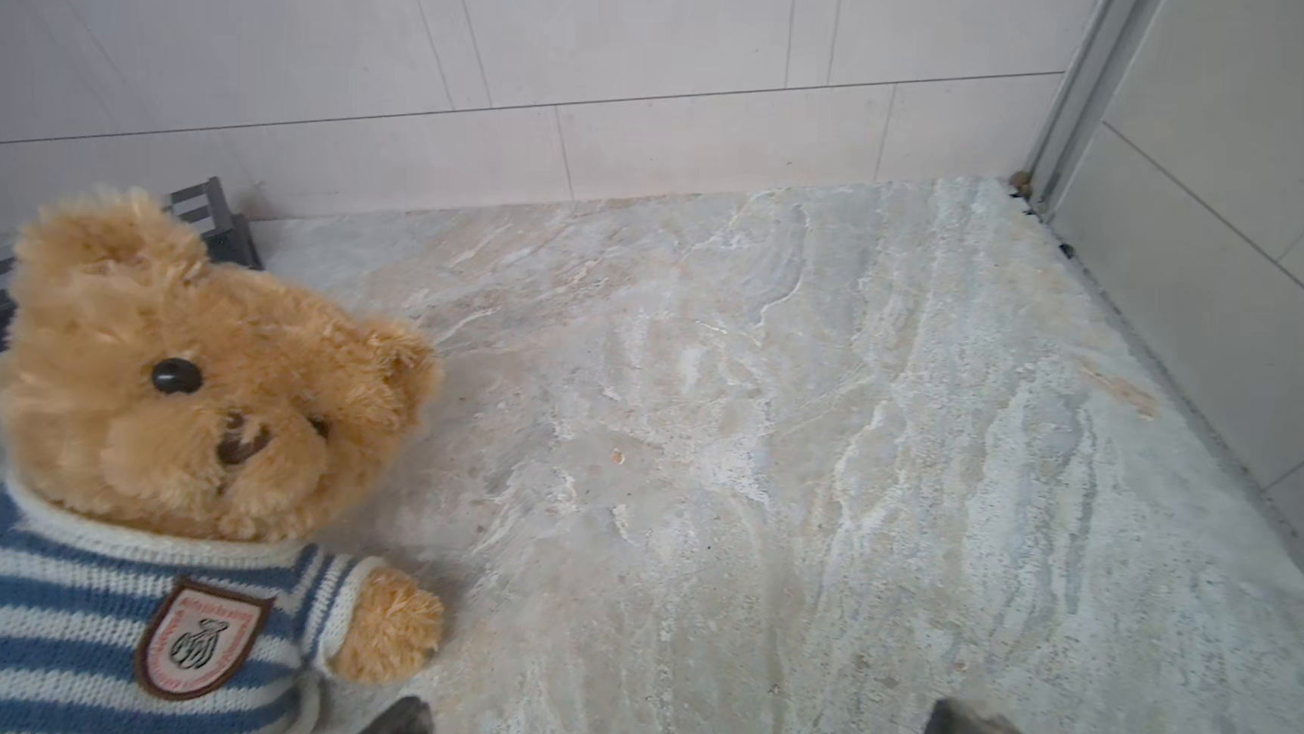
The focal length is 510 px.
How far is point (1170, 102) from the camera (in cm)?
37.7
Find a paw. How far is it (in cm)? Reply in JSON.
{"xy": [390, 643], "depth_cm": 22.8}
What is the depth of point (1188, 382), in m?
0.364
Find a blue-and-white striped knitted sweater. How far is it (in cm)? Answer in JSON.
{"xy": [73, 580], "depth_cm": 16.7}
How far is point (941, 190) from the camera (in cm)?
47.4
